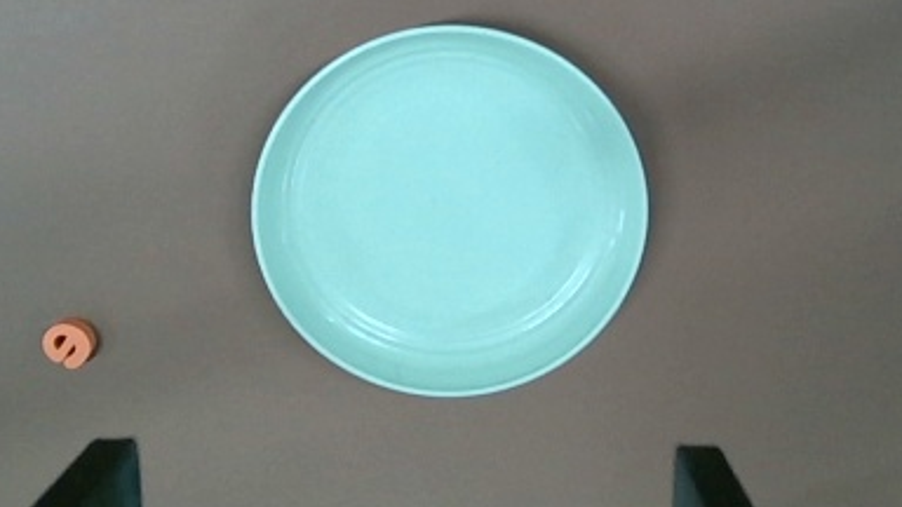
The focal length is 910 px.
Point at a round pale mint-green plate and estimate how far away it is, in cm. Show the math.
Pixel: (452, 191)
Endpoints: (252, 211), (647, 211)
Span in pixels = 647 - 252 = 395 px
Actual span ~ 19.7 cm
Depth = focal length * actual span / span in pixels = 910 * 19.7 / 395 = 45.4 cm
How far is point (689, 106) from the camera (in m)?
0.468
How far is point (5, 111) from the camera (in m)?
0.461
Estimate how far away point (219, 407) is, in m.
0.511
